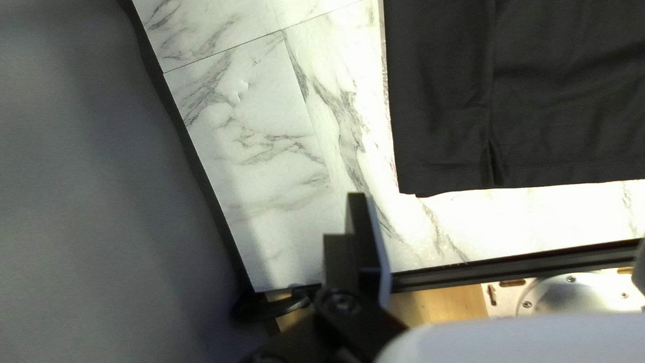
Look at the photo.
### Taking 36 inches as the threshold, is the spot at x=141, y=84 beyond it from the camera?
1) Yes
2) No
2

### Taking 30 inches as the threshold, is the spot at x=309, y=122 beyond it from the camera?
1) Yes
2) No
2

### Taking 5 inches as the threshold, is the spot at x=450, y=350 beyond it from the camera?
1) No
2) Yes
1

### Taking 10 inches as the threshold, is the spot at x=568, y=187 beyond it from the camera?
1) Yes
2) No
1

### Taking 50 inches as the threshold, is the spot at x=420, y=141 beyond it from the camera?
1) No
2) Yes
1

